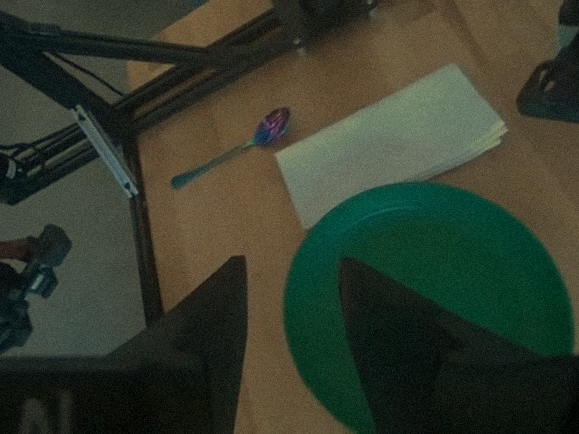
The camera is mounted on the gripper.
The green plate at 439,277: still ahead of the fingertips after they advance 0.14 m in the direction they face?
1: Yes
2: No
1
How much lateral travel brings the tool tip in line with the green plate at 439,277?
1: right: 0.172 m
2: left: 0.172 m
1
